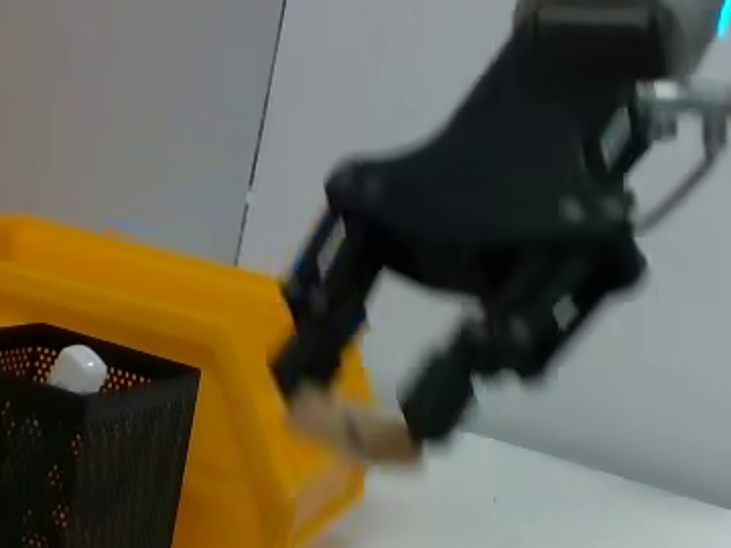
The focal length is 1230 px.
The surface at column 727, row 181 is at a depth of 857 mm.
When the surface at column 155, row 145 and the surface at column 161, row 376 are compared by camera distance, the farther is the surface at column 155, row 145.
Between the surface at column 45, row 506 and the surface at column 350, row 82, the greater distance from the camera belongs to the surface at column 350, row 82.
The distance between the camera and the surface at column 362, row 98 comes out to 931 mm.
